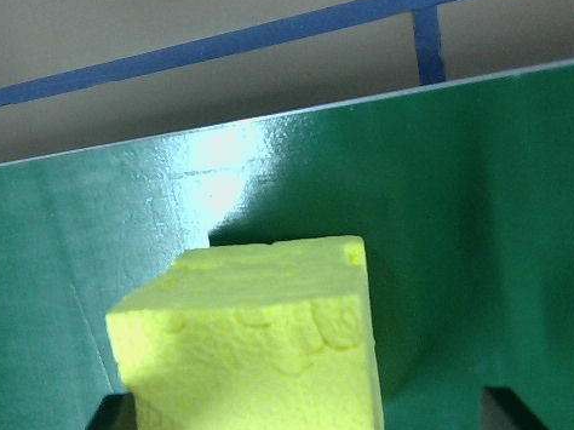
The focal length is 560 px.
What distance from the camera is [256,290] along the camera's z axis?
0.14m

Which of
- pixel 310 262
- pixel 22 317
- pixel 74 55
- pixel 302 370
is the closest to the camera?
pixel 302 370

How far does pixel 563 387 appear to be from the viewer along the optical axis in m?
0.17

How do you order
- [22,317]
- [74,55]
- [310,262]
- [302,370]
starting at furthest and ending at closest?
1. [74,55]
2. [22,317]
3. [310,262]
4. [302,370]

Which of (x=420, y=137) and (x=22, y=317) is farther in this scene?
(x=22, y=317)

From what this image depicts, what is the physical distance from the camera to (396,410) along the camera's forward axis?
181 millimetres

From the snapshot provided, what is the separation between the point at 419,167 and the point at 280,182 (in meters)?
0.04

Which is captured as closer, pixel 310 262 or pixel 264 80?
pixel 310 262

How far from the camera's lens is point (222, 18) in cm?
24.7

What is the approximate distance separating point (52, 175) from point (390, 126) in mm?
125

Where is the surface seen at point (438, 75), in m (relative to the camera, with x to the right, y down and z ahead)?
(0.060, -0.056, 0.224)

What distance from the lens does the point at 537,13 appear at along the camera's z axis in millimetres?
211

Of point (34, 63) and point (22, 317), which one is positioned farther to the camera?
point (34, 63)

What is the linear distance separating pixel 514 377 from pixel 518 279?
0.097ft

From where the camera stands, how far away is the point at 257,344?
132 mm

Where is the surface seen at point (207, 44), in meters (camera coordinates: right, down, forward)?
(-0.036, -0.077, 0.251)

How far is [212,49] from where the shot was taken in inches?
9.86

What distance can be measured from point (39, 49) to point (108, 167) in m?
0.12

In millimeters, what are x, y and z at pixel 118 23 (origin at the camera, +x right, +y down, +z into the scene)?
(-81, -92, 263)

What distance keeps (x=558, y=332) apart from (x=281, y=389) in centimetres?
8.5

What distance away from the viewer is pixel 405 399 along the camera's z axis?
0.589 ft

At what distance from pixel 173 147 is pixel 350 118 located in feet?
0.20

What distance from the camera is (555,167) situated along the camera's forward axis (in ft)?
0.51
